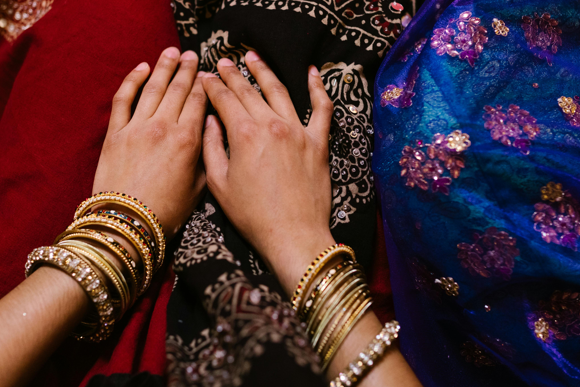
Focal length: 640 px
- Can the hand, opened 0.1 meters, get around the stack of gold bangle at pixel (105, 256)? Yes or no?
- Yes.
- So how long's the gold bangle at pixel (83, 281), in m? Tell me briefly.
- Estimated 0.06 meters.
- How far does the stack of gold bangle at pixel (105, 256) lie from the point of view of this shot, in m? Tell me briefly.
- 0.40 meters or so.
